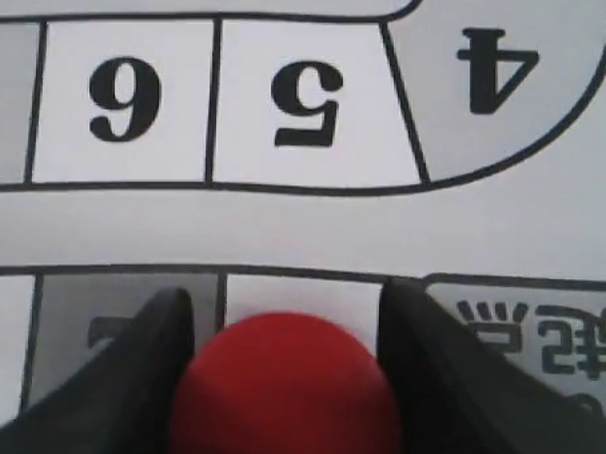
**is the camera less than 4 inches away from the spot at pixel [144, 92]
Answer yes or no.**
No

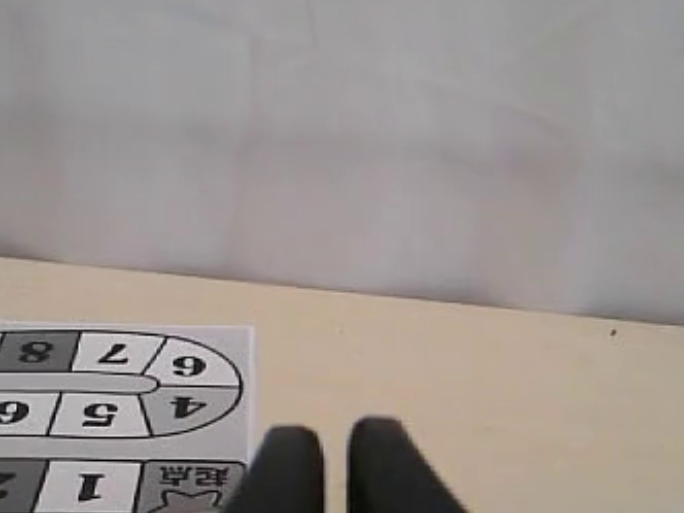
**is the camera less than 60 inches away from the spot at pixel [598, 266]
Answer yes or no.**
Yes

